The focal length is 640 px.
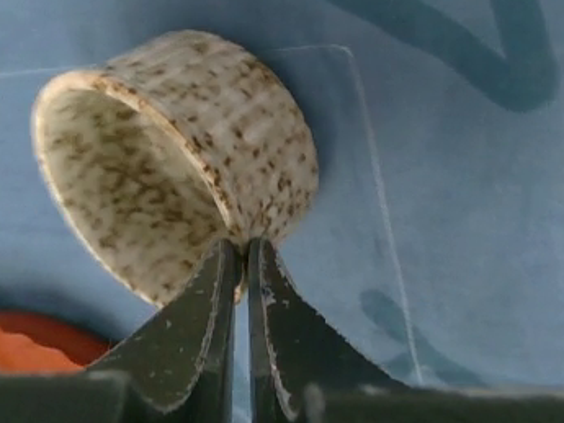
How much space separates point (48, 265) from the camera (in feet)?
0.92

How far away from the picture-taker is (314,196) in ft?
0.62

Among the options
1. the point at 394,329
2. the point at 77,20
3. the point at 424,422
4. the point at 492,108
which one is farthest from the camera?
the point at 394,329

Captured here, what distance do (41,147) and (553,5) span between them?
129 mm

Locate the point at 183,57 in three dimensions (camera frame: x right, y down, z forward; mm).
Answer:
(-24, -37, 152)

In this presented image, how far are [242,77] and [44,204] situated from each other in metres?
0.13

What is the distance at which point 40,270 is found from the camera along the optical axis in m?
0.28

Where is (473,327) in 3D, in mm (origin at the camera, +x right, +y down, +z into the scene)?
(57, 34, 195)

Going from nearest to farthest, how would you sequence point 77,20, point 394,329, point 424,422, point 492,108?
1. point 424,422
2. point 492,108
3. point 77,20
4. point 394,329

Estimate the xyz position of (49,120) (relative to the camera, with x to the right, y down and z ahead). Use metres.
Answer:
(-0.060, -0.024, 0.162)

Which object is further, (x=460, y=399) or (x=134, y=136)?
(x=134, y=136)

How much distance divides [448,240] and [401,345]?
0.166ft

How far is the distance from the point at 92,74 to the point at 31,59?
0.246 feet

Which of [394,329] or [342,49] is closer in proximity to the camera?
[342,49]

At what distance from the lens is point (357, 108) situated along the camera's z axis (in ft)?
0.53

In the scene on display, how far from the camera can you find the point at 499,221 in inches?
6.57

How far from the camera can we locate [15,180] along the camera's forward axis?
0.817 feet

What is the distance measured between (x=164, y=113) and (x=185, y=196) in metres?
0.07

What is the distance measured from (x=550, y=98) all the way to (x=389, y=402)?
124 mm

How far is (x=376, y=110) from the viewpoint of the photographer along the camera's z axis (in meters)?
0.16

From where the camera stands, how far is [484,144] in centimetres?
15.5

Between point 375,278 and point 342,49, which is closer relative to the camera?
point 342,49

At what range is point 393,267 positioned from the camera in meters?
0.19
